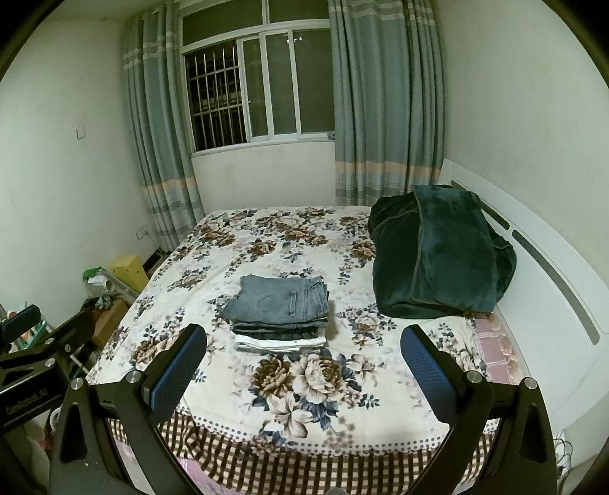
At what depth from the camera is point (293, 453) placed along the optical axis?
49.6 centimetres

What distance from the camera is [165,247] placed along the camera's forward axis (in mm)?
2346

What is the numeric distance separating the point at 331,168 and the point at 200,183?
125.8 centimetres

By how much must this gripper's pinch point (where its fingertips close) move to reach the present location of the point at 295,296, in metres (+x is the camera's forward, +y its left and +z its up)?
(0.661, 0.024, -0.097)

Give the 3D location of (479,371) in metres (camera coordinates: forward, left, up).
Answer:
(0.620, -0.675, -0.432)

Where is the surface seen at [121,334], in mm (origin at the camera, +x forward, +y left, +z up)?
(875, 913, -387)

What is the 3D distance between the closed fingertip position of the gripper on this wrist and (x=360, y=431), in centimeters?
65.5

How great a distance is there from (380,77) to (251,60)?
1.125m

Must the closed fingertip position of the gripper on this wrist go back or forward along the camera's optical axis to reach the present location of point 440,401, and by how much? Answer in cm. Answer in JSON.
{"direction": "back", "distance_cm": 5.5}

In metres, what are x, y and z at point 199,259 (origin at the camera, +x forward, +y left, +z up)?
(1.346, 0.636, -0.012)

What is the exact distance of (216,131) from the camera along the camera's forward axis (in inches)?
77.22

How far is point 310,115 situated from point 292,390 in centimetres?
195.2

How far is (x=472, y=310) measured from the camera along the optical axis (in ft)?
2.533

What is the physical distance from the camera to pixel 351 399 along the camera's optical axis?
63.9 cm

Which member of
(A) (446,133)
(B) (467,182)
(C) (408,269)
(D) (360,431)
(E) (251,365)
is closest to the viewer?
(D) (360,431)

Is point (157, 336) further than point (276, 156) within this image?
No

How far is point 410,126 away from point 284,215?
124.0cm

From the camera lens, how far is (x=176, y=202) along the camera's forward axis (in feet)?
6.706

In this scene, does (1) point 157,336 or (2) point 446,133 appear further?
(2) point 446,133

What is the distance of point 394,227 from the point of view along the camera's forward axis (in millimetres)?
1062

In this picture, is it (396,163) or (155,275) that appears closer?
(155,275)

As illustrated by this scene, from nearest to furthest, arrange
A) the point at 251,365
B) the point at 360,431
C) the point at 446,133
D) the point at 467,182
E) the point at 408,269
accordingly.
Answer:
the point at 360,431
the point at 251,365
the point at 408,269
the point at 467,182
the point at 446,133

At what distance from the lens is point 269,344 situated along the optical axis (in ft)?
2.527

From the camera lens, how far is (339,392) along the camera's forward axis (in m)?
0.667

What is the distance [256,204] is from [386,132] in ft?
4.249

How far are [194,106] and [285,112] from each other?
3.264ft

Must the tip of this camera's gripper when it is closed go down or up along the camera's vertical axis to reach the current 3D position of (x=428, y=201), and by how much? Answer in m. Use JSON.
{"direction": "up", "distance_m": 0.310}
